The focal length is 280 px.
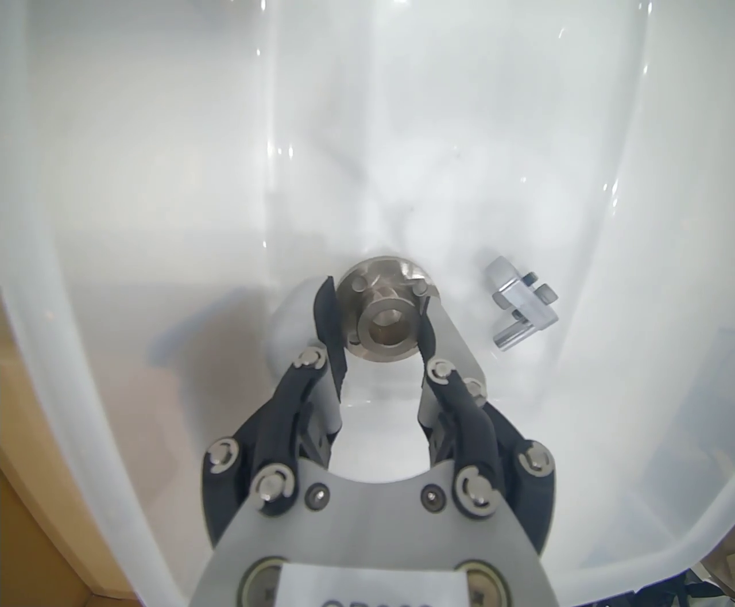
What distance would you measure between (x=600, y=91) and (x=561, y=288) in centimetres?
9.8

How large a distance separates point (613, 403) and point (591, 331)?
71 millimetres

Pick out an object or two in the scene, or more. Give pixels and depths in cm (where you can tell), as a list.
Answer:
- metal hub (380, 299): 12.8 cm
- clear tub (144, 202)
- translucent bin (274, 150): 11.6 cm

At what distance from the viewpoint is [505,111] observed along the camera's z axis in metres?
0.12

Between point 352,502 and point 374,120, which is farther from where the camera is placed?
point 374,120

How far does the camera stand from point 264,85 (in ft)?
0.35

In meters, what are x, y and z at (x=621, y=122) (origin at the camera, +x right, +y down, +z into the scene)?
(0.127, -0.090, 0.123)

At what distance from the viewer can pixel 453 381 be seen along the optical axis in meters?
0.09

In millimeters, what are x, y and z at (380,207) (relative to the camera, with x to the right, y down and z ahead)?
(8, -46, 128)

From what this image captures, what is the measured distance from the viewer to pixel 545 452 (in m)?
0.07

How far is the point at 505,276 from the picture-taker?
137 millimetres

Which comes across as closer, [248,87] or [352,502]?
[352,502]

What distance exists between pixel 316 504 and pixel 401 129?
13.7 centimetres

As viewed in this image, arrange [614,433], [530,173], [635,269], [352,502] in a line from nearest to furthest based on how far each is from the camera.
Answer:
1. [352,502]
2. [530,173]
3. [635,269]
4. [614,433]

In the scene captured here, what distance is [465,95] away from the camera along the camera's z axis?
115mm

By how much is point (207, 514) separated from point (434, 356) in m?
0.08

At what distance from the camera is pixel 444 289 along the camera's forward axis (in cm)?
14.6

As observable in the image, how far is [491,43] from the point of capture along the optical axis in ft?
0.36
